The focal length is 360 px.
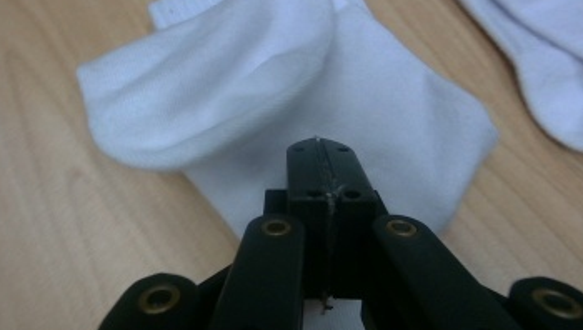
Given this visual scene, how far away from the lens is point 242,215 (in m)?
0.101

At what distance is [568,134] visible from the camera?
0.127m

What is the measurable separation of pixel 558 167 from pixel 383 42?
0.077m

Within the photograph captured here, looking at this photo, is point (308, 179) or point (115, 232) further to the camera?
point (115, 232)

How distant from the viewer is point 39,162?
4.31 inches

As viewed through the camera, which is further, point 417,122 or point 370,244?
point 417,122

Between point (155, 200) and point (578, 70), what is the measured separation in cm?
15.1

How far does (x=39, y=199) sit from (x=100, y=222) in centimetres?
2.0

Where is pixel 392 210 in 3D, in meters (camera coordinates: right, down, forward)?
(0.027, 0.012, 0.097)

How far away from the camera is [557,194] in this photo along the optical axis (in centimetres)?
12.5

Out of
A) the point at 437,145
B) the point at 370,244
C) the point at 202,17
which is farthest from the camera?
the point at 202,17

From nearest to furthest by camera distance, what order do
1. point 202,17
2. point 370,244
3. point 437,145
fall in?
point 370,244 < point 437,145 < point 202,17

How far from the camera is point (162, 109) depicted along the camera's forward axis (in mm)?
93

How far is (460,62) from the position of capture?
136 mm

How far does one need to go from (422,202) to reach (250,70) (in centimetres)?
5.9

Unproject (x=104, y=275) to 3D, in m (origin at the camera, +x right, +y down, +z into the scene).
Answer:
(-0.054, 0.032, 0.103)

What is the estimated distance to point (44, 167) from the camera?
0.109 m

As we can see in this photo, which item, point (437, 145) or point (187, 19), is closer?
point (437, 145)

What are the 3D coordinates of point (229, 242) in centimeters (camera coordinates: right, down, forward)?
(-1.9, 2.3, 10.8)

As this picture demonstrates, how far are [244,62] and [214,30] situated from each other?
1.4cm

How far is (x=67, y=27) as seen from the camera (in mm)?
123

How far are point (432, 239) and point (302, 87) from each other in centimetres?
5.1

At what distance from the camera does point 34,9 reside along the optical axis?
0.123 m
